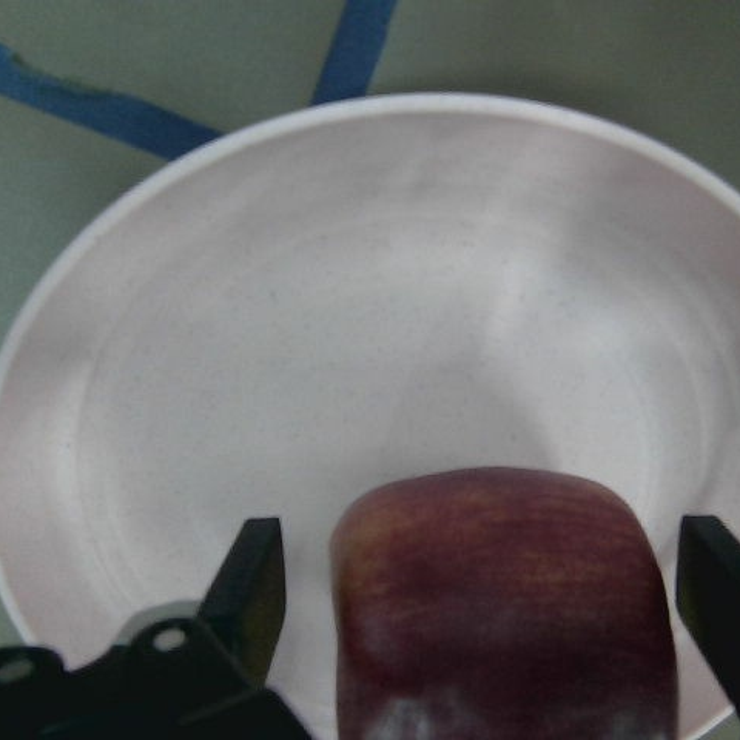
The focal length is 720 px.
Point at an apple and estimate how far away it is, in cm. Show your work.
Position in the image: (501, 605)
Edges: (335, 603), (666, 603)
Span in pixels = 666 − 335 = 331 px
Real span ≈ 6.1 cm
Depth = focal length × real span ÷ span in pixels = 720 × 6.1 ÷ 331 = 13.3 cm
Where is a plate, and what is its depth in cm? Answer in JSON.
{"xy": [364, 293], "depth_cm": 16.3}
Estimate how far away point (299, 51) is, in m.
0.147
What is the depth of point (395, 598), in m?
0.127
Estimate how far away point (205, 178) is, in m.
0.132
